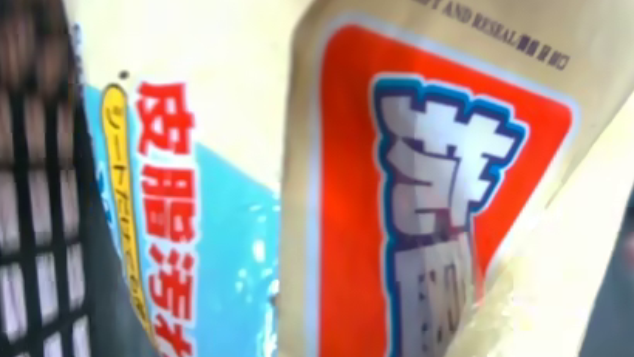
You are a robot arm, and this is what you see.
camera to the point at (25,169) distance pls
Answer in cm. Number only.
21.2
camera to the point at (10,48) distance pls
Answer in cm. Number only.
20.4
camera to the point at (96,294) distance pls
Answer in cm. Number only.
25.7
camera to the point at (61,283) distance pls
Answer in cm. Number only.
23.0
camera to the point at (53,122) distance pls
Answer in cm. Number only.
23.3
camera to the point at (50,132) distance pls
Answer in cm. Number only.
23.0
